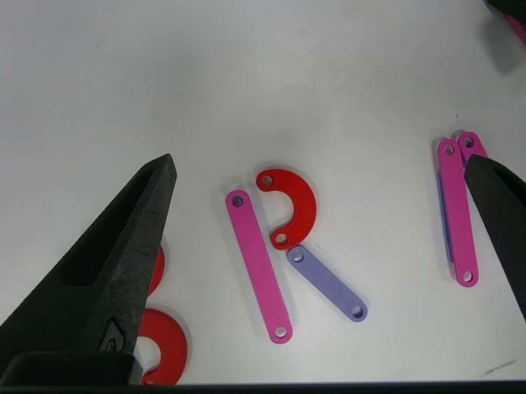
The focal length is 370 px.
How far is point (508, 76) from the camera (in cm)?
34.5
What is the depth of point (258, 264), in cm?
30.6
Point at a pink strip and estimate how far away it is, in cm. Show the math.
Location: (240, 207)
Endpoints: (234, 190), (284, 342)
Apparent size = sqrt((284 - 234)^2 + (342 - 190)^2) = 160 px
Physical size: about 13.2 cm
Depth = focal length * physical size / apparent size = 370 * 13.2 / 160 = 30.5 cm
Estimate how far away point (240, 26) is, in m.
0.322
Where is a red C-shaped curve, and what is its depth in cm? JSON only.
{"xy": [276, 180], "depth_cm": 31.7}
